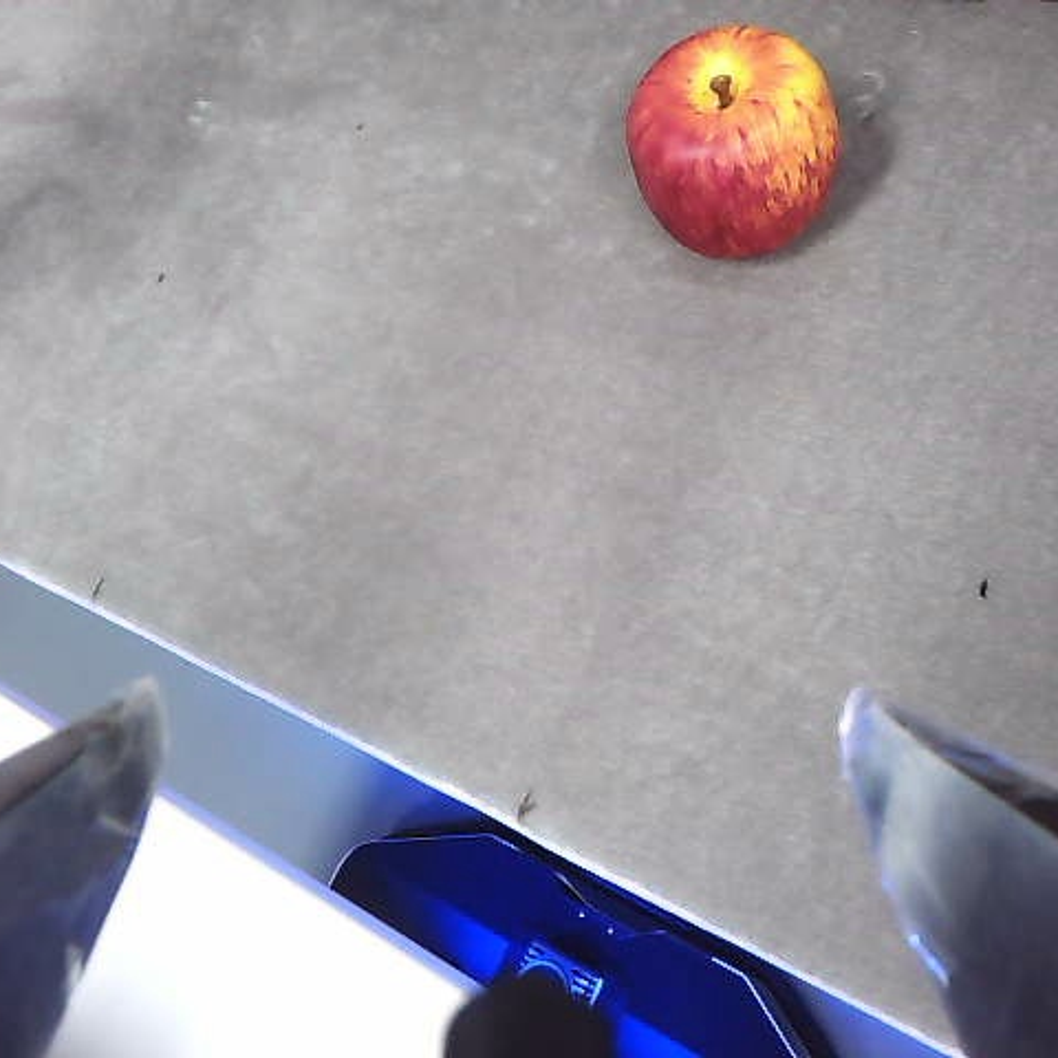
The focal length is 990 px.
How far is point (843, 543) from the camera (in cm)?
33.1
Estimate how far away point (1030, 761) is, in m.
0.290
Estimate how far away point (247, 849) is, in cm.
37.2
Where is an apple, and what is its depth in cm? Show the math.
Position in the image: (730, 115)
Edges: (632, 167), (835, 116)
Size in the image = sqrt((835 - 632)^2 + (167 - 116)^2) = 209 px
True size ≈ 6.9 cm
Distance = focal length * true size / size in the image = 990 * 6.9 / 209 = 32.7 cm
